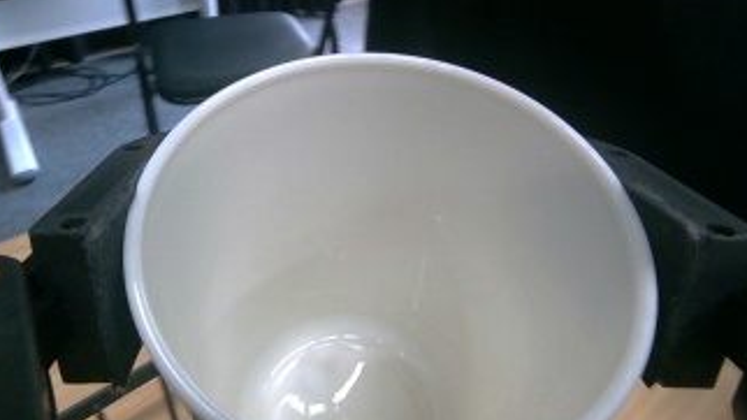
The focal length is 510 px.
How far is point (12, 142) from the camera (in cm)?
147.6
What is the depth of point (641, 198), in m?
0.074
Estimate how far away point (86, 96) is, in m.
1.798
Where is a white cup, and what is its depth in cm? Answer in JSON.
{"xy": [390, 254], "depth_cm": 11.1}
